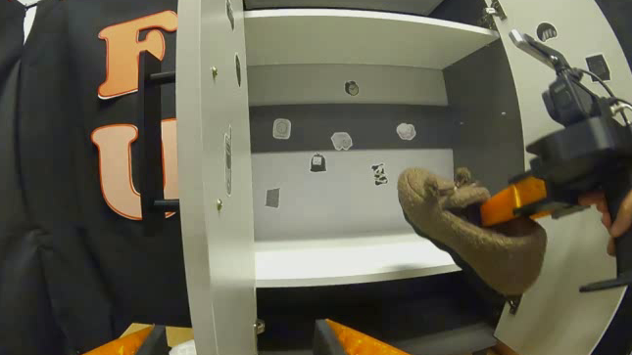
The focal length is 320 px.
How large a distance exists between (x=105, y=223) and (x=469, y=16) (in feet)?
3.791

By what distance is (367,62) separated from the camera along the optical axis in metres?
0.703

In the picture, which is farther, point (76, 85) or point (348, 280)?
point (76, 85)

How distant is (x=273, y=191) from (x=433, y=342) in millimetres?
508

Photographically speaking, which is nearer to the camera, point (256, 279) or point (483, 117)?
point (256, 279)

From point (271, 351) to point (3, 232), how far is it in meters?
0.778

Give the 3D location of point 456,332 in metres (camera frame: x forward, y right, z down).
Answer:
(0.534, 0.314, 0.348)

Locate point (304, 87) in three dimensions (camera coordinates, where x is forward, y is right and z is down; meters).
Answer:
(0.700, -0.020, -0.236)

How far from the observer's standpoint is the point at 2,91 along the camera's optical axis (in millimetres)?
551

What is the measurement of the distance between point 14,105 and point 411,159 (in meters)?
1.151

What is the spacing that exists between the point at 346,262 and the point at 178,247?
1.734 ft

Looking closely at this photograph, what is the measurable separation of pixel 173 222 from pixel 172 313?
0.341 metres

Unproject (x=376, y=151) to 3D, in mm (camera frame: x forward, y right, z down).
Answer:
(731, 145, -70)

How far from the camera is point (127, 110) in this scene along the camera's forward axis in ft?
2.524

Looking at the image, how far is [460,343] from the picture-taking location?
0.489 meters

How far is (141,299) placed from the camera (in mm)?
788

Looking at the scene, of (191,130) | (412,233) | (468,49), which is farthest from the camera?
(412,233)

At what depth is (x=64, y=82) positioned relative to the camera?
0.731m

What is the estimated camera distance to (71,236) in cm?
72.5

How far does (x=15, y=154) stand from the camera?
58.7cm

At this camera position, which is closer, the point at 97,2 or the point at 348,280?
the point at 348,280

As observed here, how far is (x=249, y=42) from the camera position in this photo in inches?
21.60

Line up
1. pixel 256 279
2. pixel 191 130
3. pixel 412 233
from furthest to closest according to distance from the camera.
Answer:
pixel 412 233 > pixel 256 279 > pixel 191 130
